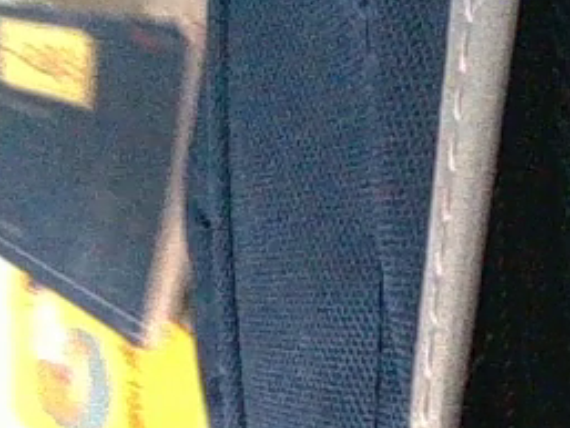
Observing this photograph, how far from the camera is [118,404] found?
408 mm

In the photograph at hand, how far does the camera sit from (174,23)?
1.179 ft

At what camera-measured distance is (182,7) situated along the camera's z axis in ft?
1.201

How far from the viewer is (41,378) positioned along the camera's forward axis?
0.483 m

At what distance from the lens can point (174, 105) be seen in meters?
0.351

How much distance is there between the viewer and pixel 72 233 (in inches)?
16.12

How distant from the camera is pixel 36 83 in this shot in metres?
0.440

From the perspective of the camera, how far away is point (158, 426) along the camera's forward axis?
37.8 cm

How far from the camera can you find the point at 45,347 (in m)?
0.474
